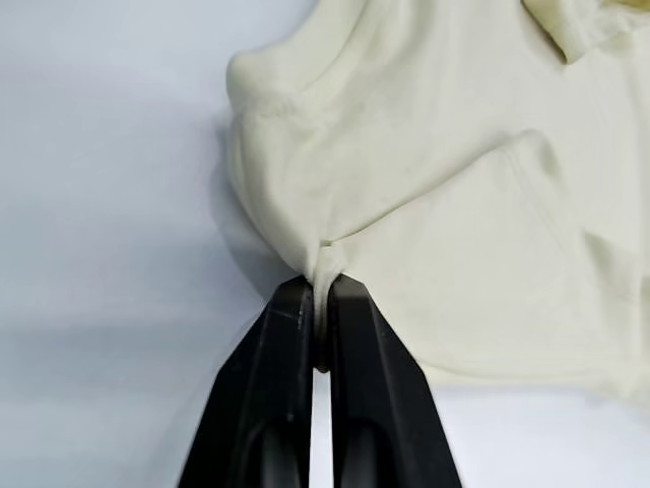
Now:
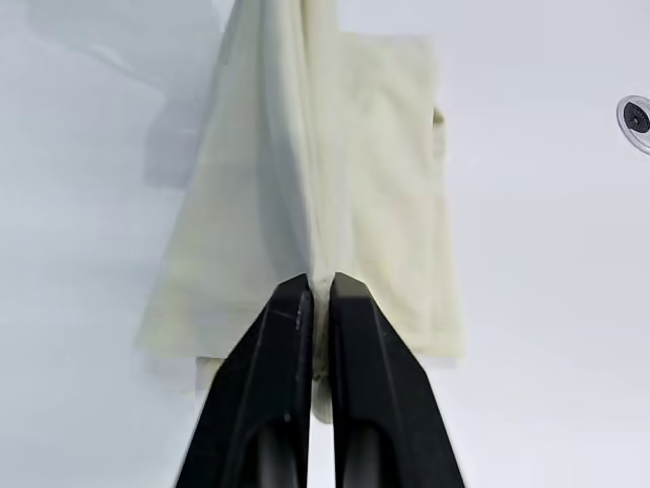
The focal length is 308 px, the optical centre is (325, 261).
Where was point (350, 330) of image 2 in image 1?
on the gripper
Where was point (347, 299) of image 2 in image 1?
on the gripper
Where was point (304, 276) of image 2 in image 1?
on the gripper
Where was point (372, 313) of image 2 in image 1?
on the gripper
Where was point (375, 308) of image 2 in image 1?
on the gripper
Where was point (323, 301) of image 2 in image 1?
moved
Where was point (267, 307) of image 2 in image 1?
on the gripper
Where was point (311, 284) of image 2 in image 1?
on the gripper
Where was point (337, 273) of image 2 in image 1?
on the gripper
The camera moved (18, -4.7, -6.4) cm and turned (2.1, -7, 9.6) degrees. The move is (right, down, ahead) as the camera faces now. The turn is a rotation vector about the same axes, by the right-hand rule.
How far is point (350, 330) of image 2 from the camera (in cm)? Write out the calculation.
In image 1: it moves with the camera, so can't triangulate
Estimated depth ≈ 6.7 cm
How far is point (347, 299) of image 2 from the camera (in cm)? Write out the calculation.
In image 1: it moves with the camera, so can't triangulate
Estimated depth ≈ 7.5 cm
